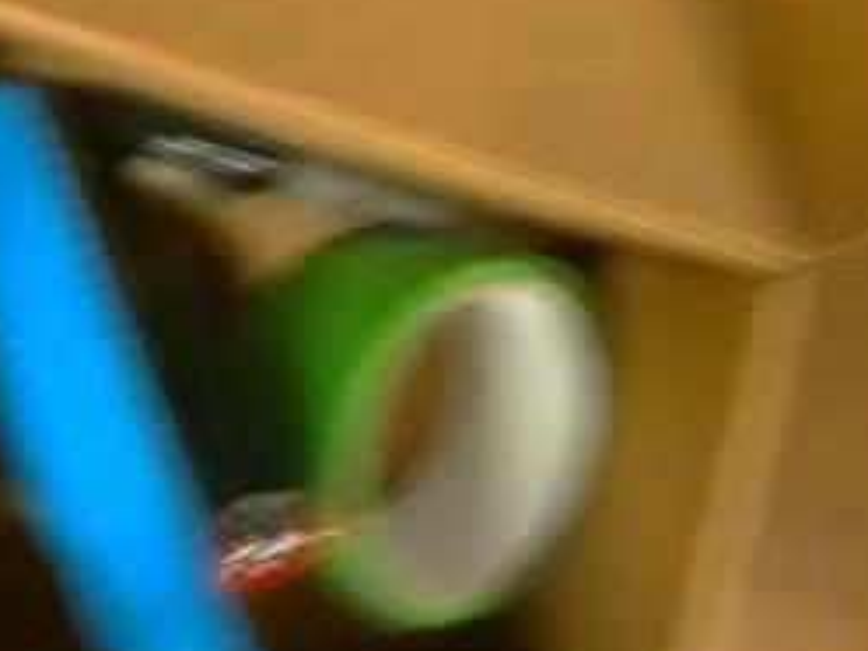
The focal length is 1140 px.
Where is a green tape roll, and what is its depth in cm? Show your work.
Position in the image: (442, 540)
Edges: (412, 234), (497, 603)
Span in pixels = √((497 - 412)² + (603 - 234)²) = 379 px
Actual span ≈ 9.5 cm
Distance from the camera = focal length · actual span / span in pixels = 1140 · 9.5 / 379 = 28.6 cm
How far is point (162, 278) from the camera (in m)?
0.25
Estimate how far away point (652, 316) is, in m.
0.29
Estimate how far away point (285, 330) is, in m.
0.27
